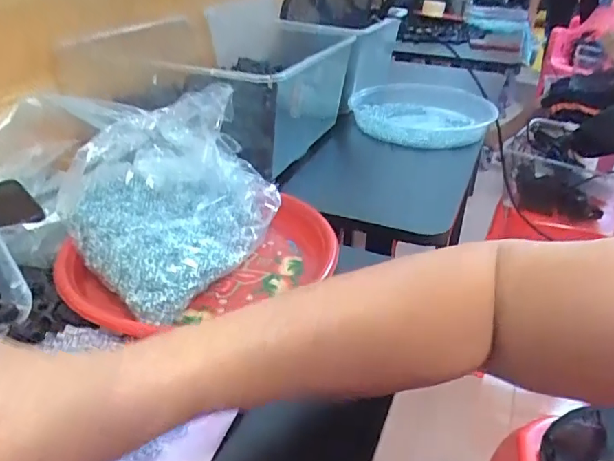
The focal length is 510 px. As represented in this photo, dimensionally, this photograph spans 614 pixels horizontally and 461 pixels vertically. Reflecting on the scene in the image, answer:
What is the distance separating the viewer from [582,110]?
2253 mm

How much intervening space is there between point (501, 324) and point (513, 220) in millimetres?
1041

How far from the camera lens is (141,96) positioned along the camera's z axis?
2.287 feet

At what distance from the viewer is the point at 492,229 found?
4.292 feet

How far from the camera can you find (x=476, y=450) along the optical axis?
1.111 meters

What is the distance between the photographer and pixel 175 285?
0.411m

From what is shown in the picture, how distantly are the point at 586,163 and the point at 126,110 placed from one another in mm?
1072

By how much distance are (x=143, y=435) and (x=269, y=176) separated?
1.357 ft

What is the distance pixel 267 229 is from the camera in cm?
51.1

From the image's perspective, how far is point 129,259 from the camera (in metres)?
0.424

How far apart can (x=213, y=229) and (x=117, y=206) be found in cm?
8.8

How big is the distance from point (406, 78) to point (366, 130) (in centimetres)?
48.2

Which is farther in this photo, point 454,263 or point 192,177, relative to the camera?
point 192,177

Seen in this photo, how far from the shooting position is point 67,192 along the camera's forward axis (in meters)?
0.488

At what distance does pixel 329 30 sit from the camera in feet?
2.673

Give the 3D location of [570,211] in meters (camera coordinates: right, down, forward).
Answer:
(0.618, -0.044, 1.177)

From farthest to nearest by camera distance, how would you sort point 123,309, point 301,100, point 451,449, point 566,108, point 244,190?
point 566,108 → point 451,449 → point 301,100 → point 244,190 → point 123,309

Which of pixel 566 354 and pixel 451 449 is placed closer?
pixel 566 354

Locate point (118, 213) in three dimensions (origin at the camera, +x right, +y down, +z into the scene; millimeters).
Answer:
(-170, -15, 472)

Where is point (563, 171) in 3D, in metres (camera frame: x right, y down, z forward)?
(0.606, -0.139, 1.187)

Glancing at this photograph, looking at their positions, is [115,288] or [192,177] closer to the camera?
[115,288]

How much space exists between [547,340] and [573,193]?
39.77 inches

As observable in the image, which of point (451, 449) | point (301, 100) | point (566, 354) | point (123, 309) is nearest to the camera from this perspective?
point (566, 354)
